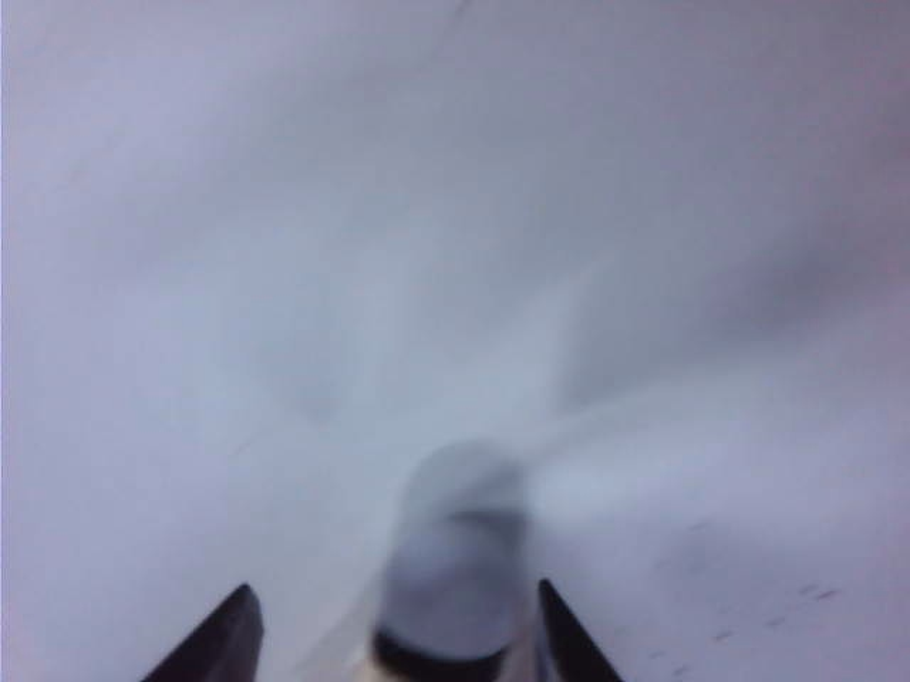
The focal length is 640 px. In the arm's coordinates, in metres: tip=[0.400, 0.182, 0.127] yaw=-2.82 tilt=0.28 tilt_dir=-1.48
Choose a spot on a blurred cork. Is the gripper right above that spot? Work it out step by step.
Blurred cork: pixel (452, 570)
Spot straight below the gripper: (411, 462)
Offset right in the image ≈ 0.009 m
Offset up in the image ≈ -0.027 m
Image right, in the arm's axes = (cos(yaw), sin(yaw)) = (cos(-2.82), sin(-2.82)) = (-0.949, -0.316)
Image up, in the arm's axes = (-sin(yaw), cos(yaw)) = (0.316, -0.949)
Move = offset right × image right + offset up × image up = 0.009 × (-0.949, -0.316) + (-0.027) × (0.316, -0.949) = (-0.017, 0.023) m
New position = tip + move = (0.400, 0.182) + (-0.017, 0.023) = (0.383, 0.205) m
Distance to move = √((-0.017)² + 0.023²) = 0.029 m
Lined up (within 0.02 m)? 0.029 ≥ 0.02, so no
